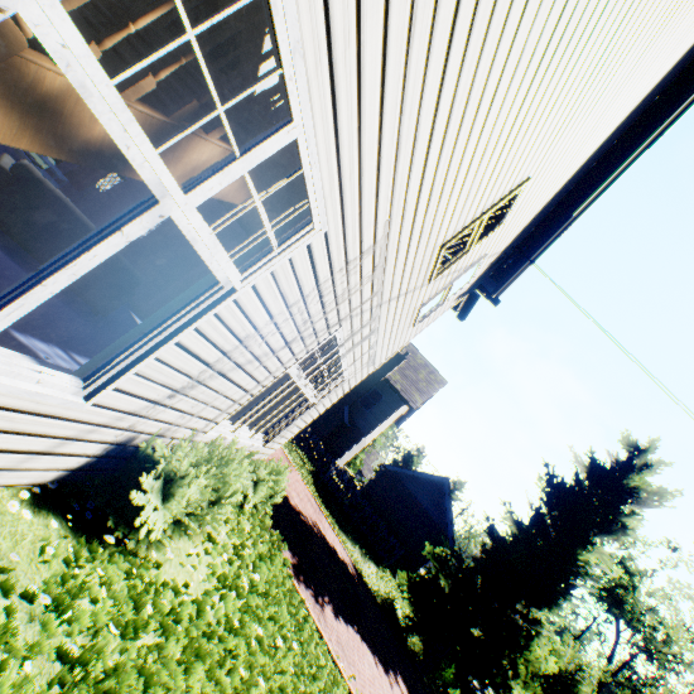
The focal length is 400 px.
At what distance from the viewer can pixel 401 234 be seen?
3976mm

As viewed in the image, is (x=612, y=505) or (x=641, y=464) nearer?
(x=612, y=505)

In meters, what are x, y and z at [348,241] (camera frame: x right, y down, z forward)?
(0.01, -0.88, 3.33)

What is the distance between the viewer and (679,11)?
4401 mm

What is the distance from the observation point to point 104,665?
2.43 meters

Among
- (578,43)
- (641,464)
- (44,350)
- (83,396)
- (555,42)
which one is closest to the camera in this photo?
(83,396)

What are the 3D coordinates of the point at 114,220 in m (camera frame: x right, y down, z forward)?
(-6.08, -3.32, 10.08)

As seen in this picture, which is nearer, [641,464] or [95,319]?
[95,319]

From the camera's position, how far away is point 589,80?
4176 millimetres

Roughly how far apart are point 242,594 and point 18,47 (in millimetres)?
4585

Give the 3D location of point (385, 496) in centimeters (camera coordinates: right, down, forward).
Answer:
(223, 897, 2491)

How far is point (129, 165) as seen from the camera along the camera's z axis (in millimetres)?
1725

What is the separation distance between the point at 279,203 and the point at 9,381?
72.0 inches

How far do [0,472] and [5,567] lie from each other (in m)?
0.64

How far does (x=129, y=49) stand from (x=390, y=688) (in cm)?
1416

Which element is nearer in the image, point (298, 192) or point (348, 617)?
point (298, 192)

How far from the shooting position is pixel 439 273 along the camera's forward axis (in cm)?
610

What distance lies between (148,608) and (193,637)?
433 mm

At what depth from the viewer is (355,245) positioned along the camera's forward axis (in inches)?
136

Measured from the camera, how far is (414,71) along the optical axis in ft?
7.37

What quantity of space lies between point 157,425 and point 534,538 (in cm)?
1862

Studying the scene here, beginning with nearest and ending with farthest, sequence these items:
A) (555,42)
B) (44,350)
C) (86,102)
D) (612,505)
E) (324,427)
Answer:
(86,102), (555,42), (44,350), (612,505), (324,427)

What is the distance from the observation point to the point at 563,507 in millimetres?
18434
